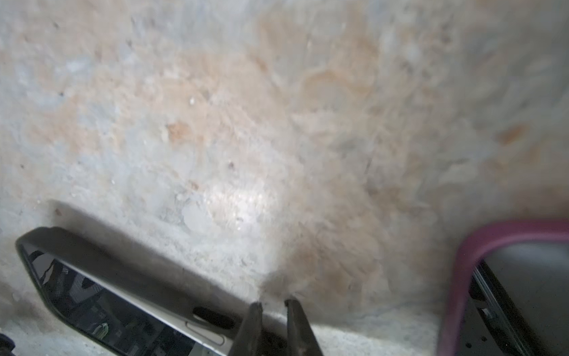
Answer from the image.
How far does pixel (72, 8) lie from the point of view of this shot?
2.7 inches
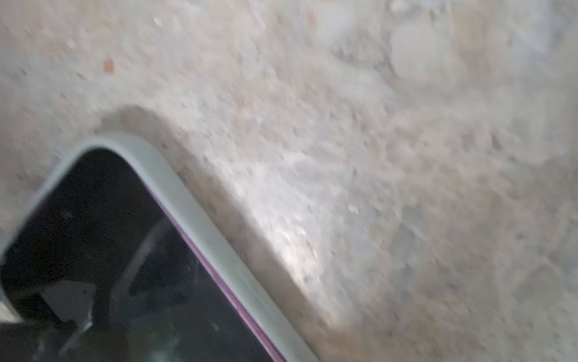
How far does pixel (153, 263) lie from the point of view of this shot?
4.0 inches
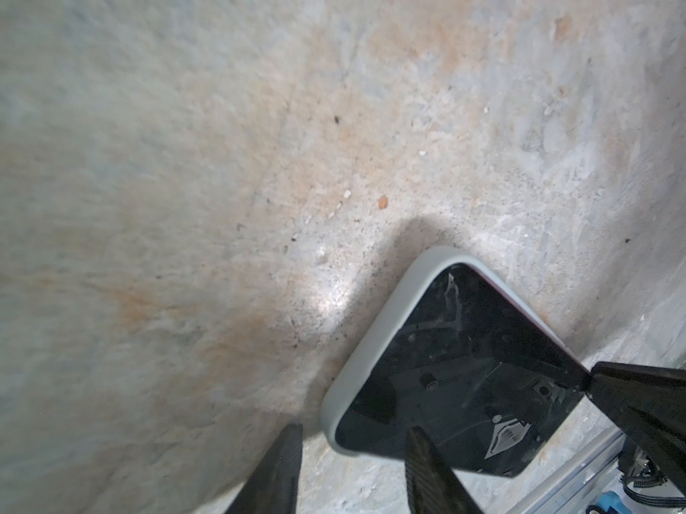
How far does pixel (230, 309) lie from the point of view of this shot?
3.0 inches
